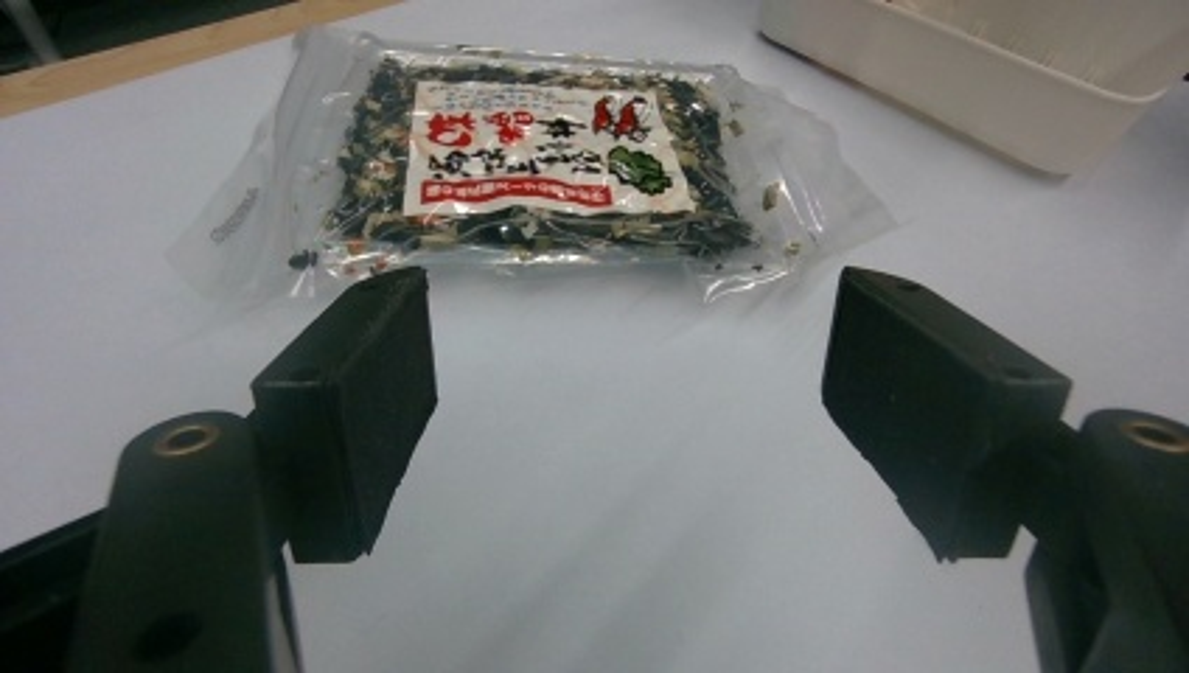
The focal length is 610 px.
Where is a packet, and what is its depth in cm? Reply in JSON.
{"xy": [444, 155], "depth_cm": 26.0}
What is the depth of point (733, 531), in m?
0.187
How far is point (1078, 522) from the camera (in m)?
0.065
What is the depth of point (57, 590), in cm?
6.2
